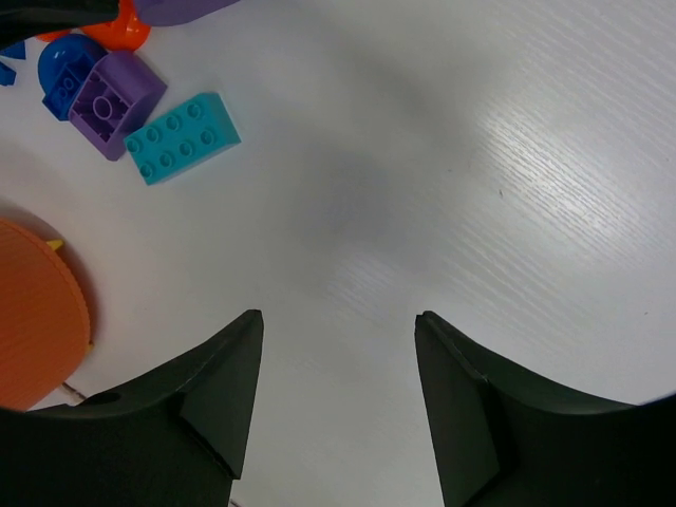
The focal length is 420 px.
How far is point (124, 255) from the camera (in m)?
0.302
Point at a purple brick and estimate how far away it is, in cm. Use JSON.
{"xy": [120, 92], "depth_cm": 23.9}
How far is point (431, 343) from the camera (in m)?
0.125
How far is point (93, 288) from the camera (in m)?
0.319
